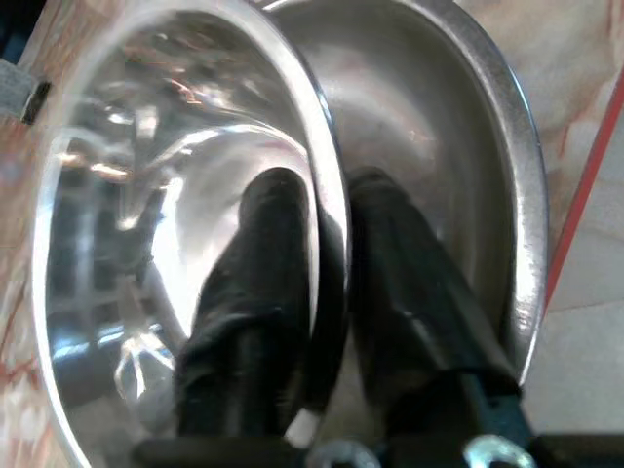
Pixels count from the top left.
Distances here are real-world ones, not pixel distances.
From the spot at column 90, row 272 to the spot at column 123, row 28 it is 3.8 in.
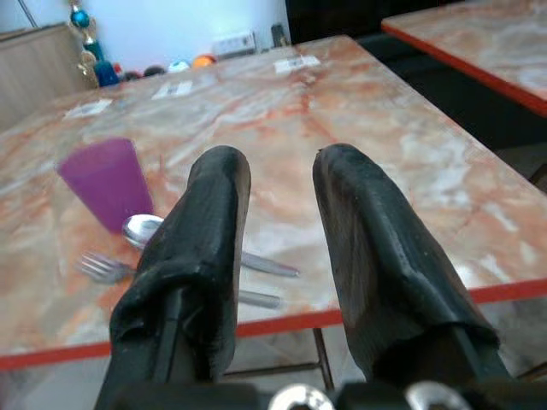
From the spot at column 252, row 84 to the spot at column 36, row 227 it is 18.1 in.
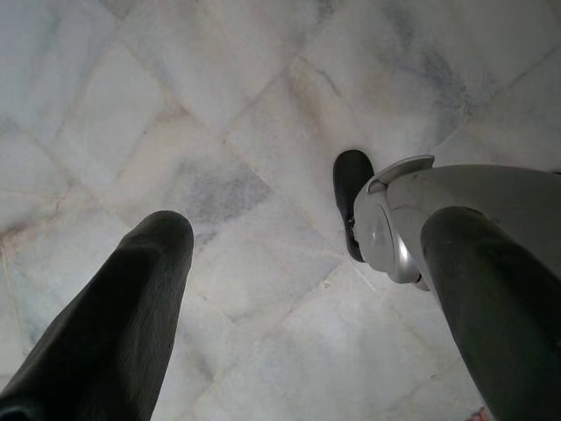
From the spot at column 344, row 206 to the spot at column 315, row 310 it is 7.6 in.
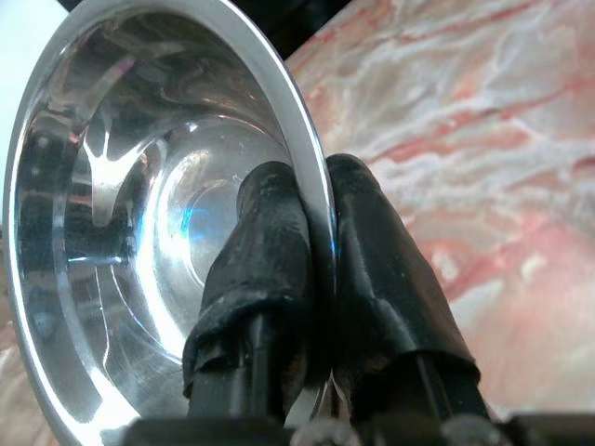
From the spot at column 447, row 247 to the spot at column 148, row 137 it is 7.6 in.
